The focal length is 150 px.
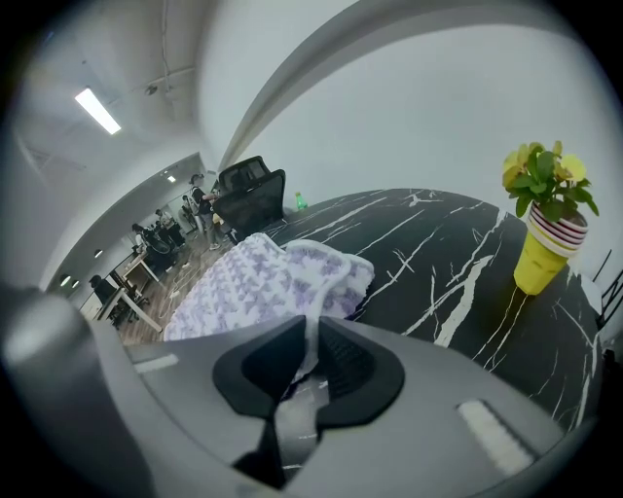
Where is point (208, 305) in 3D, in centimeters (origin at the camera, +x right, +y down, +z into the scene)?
(-21.0, 12.2, 24.4)

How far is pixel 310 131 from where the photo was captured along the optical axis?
847mm

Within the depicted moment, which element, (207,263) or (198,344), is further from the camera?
(207,263)

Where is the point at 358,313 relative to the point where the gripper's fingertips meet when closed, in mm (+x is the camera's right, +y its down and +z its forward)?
(59, 29, 54)

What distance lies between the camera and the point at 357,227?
1.050 ft

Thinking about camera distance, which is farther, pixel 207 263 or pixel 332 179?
pixel 207 263

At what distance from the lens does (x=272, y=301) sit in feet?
0.68

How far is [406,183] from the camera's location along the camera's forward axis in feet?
2.07

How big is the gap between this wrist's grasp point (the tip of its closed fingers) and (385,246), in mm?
192

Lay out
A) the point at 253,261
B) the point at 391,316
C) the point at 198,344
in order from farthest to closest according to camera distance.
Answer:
1. the point at 253,261
2. the point at 391,316
3. the point at 198,344

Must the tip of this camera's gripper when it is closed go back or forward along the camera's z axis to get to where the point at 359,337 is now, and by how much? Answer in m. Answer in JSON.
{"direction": "back", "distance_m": 0.033}

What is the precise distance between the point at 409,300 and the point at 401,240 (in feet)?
0.39

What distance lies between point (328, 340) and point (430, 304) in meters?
0.13

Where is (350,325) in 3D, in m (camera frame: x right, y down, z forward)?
(0.024, 0.054, 0.089)

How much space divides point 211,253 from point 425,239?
3339 millimetres

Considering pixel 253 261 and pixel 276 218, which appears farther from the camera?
pixel 276 218

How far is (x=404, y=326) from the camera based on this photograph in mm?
129

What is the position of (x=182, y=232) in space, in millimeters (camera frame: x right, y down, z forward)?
(-4172, -370, 3724)

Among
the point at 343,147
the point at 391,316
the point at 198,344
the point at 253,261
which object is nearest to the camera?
the point at 198,344

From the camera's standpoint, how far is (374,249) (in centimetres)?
24.3

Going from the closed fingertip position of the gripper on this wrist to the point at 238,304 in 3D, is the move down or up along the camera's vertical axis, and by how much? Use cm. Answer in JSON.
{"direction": "down", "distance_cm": 4.9}

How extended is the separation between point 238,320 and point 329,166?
0.99 m

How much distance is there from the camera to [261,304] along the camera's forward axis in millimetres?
207

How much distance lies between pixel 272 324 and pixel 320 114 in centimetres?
104.8

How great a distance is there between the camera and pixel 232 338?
0.207 feet

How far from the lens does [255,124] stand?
1.17 meters

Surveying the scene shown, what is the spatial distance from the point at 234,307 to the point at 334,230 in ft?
0.86
